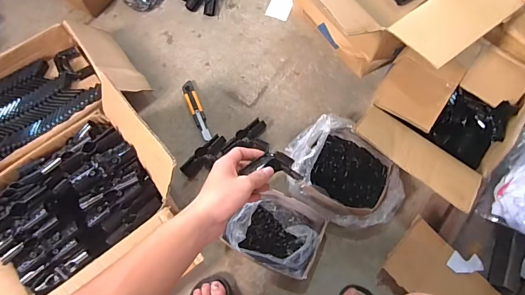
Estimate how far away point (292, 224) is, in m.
0.766
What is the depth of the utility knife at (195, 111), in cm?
99.4
